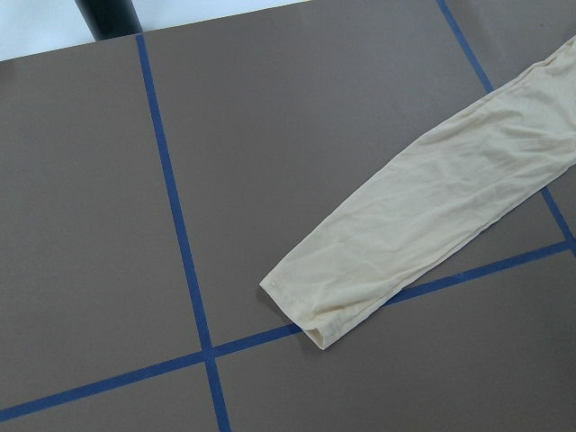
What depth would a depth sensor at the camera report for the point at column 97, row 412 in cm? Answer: Depth: 37.7 cm.
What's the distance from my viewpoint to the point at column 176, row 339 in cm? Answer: That's 40.2 cm.
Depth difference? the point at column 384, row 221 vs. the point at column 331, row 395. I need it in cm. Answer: Approximately 6.1 cm.
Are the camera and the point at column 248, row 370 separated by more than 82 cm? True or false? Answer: false
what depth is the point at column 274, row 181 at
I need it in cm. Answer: Close to 46.4 cm.
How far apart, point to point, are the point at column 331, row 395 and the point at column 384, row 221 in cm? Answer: Estimated: 18.4 cm.
